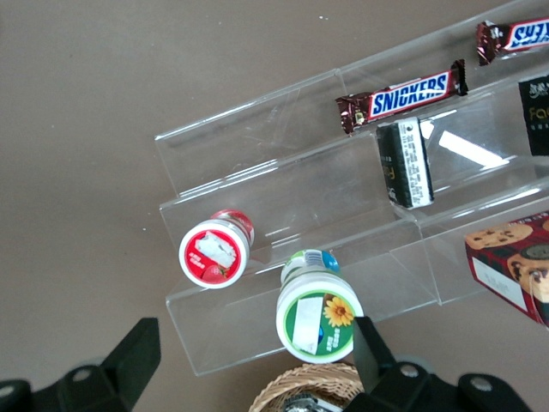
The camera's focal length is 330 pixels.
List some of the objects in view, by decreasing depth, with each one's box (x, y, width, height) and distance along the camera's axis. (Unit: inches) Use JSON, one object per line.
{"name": "wicker basket", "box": [249, 363, 114, 49], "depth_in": 17.6}
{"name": "clear acrylic display stand", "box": [156, 0, 393, 375], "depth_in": 16.5}
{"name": "brown candy bar", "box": [335, 59, 133, 75], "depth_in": 14.6}
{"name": "brown candy bar", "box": [477, 18, 72, 48], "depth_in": 13.7}
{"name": "small black box", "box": [377, 118, 56, 91], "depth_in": 10.8}
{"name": "white jar with red lid", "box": [178, 209, 77, 79], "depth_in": 10.3}
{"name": "red cookie box", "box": [465, 211, 84, 115], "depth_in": 8.6}
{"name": "white jar with green lid", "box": [276, 250, 88, 113], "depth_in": 7.9}

